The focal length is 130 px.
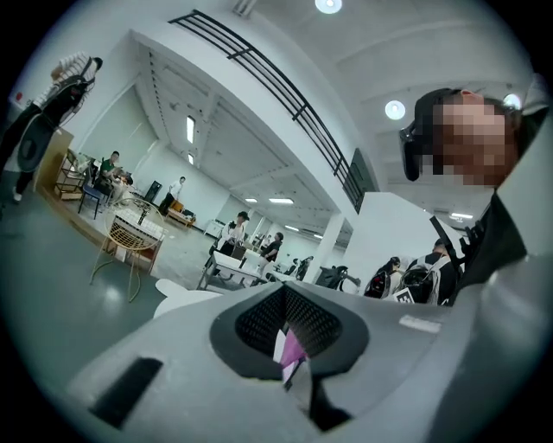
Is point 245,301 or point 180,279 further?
point 180,279

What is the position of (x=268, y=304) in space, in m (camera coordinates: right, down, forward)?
(-0.008, 0.059, 0.082)

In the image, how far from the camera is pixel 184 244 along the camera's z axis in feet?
9.53

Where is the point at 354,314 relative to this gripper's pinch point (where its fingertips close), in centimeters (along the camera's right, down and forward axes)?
(3.2, -0.3, -5.6)

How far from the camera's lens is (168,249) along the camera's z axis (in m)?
2.18

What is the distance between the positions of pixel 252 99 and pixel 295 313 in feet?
7.00

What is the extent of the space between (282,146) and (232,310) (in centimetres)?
215.5

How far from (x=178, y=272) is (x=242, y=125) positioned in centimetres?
281.4

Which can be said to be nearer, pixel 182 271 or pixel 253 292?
pixel 253 292

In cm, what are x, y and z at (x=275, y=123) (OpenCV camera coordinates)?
(-6.2, -138.2, 162.6)

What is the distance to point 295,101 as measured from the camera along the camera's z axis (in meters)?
1.84

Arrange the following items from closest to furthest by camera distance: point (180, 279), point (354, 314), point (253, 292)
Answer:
point (354, 314) < point (253, 292) < point (180, 279)

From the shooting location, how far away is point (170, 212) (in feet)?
12.17

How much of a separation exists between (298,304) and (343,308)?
36mm

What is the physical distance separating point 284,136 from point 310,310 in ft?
6.99

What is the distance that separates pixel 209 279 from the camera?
1498 millimetres

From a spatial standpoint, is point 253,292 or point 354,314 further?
point 253,292

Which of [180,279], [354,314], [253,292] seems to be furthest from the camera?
[180,279]

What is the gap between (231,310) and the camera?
61mm

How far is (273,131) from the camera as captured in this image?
1.63 metres

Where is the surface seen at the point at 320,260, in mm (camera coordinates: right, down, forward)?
(941, 941, 2809)

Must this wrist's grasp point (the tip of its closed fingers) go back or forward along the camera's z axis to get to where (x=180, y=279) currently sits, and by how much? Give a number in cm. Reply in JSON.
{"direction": "forward", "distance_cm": 155.9}

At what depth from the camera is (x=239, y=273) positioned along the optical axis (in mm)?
1596

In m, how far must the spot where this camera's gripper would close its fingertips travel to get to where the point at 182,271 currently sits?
2.63

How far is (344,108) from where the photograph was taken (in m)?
2.22

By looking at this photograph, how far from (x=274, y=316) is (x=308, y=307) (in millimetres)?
30

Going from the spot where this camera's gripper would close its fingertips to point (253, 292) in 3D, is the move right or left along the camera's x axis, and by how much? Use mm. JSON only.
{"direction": "left", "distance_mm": 27}
